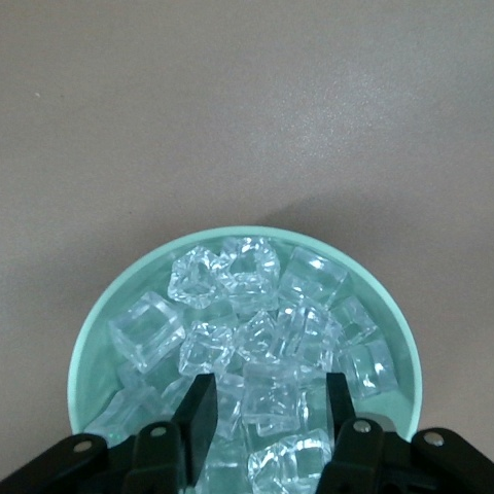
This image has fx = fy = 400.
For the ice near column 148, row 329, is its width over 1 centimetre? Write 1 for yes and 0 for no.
1
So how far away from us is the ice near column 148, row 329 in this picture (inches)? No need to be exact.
roughly 7 inches
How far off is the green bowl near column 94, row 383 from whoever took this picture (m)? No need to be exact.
roughly 0.16 metres
